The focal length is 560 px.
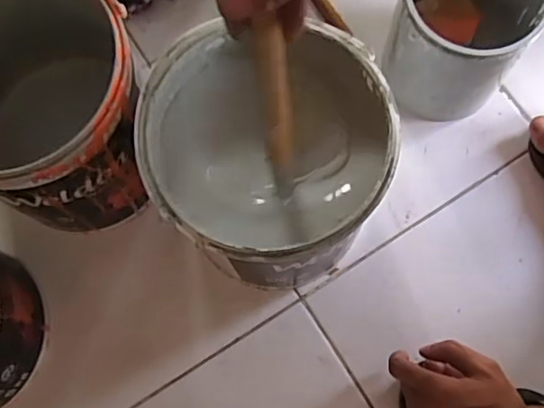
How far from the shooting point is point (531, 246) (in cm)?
54.0

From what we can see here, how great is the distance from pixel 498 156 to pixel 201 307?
1.093 ft

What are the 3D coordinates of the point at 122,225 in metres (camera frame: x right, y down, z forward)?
(-0.146, 0.023, 0.561)

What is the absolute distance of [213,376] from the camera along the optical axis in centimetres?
52.6

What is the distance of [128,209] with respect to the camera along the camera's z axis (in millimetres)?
561

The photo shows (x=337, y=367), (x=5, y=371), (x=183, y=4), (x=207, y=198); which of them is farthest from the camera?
(x=183, y=4)

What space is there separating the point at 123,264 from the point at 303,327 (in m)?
0.187

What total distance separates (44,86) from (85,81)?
4.0cm

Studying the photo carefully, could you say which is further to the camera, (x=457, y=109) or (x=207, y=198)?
(x=457, y=109)

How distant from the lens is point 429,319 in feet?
1.747

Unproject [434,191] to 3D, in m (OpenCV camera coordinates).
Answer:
(0.164, -0.011, 0.566)

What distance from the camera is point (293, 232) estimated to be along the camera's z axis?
42.0 cm

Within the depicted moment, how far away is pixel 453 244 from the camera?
1.803 ft

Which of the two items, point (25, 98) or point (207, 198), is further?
point (25, 98)

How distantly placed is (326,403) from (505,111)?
13.84 inches

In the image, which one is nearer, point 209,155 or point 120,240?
point 209,155

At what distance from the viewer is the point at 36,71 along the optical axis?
0.567 m

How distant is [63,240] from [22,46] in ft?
0.603

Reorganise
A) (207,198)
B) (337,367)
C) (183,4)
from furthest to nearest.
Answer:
(183,4), (337,367), (207,198)

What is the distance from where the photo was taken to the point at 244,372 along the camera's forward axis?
528 mm

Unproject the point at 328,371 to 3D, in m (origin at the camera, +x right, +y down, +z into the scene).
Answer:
(0.054, 0.161, 0.530)

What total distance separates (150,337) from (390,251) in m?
0.248

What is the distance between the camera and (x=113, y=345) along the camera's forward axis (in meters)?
0.545
